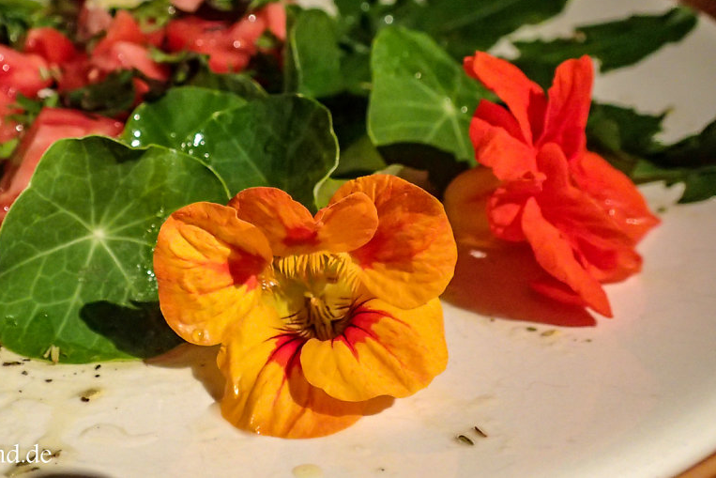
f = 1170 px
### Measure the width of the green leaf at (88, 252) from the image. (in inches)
~1.6 inches

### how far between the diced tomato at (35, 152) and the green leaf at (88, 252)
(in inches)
~1.2 inches

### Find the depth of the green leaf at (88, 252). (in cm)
~19.1 centimetres

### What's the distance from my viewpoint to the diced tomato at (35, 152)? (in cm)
~21.3 centimetres

